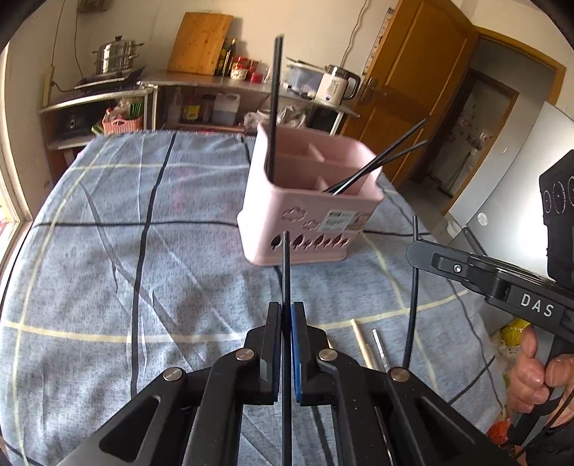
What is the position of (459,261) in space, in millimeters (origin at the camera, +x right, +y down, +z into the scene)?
(107, 16, 115)

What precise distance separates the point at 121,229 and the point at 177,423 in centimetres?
27.1

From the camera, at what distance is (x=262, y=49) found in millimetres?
1146

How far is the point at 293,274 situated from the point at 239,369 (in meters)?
0.208

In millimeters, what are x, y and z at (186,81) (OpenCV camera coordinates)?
(-483, -741, 876)

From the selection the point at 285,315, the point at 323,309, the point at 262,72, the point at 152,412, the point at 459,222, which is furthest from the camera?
the point at 459,222

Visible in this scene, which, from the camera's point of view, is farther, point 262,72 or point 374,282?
point 262,72

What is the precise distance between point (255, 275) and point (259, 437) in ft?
0.563

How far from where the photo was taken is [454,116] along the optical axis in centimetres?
227.1

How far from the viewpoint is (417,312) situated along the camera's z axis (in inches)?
11.30

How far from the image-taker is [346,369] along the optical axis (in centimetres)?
6.7

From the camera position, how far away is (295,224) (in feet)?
0.809

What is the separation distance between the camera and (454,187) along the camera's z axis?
3164 mm

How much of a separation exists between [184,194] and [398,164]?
1.783 metres

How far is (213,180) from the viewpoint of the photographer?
35.8cm

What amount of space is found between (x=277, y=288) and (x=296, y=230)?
68 millimetres

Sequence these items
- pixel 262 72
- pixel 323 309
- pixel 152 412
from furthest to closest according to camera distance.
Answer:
pixel 262 72
pixel 323 309
pixel 152 412

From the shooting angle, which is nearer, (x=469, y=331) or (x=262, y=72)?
(x=469, y=331)

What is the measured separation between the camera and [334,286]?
28.1 centimetres

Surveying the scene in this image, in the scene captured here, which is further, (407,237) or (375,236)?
(407,237)

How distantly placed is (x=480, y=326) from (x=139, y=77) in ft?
5.551

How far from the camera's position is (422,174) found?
9.495 ft

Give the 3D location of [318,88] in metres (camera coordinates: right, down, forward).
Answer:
(0.188, -0.885, 1.217)
